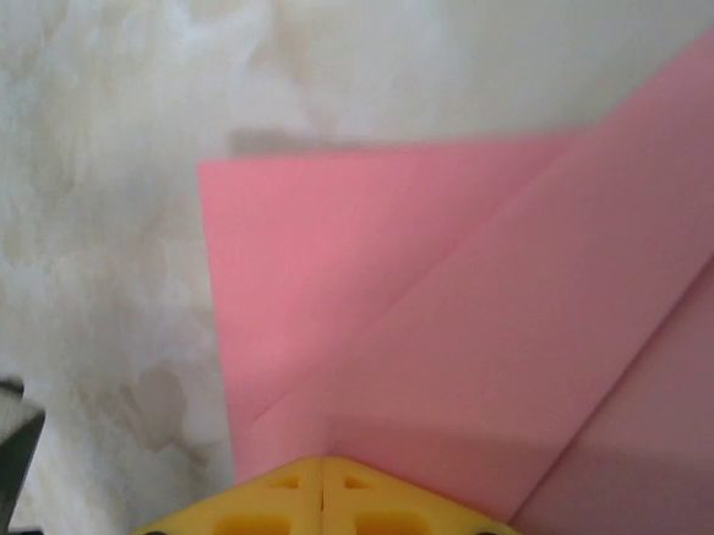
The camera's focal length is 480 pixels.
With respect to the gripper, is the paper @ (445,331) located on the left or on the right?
Hmm, right.
